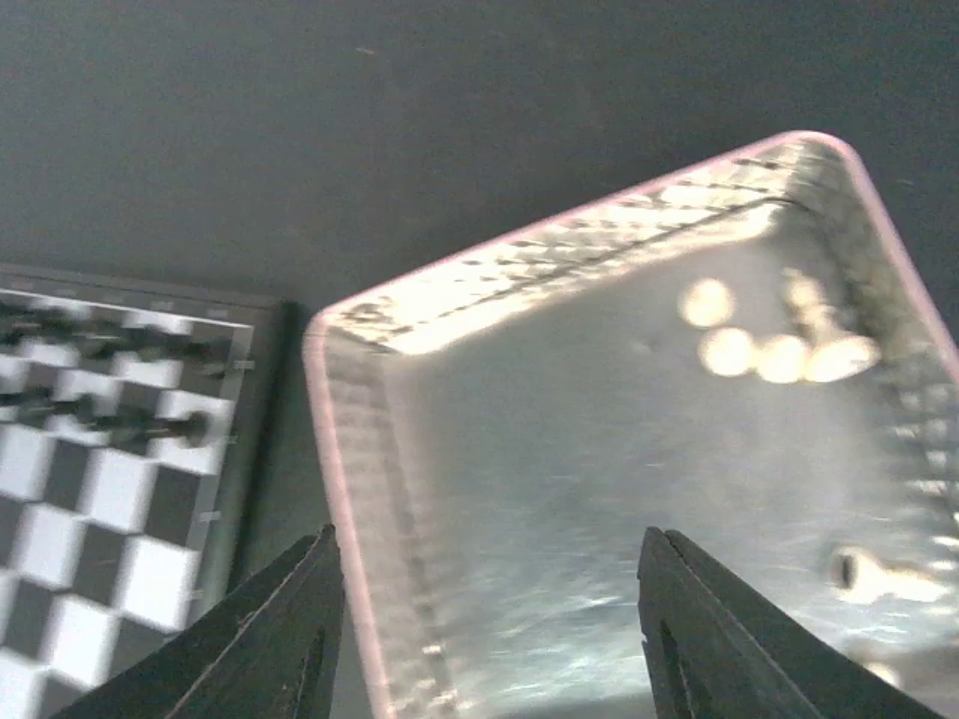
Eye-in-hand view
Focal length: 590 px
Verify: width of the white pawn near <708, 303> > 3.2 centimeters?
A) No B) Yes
A)

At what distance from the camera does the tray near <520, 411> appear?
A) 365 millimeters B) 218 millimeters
B)

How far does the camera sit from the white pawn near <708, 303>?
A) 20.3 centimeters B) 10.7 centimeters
A)

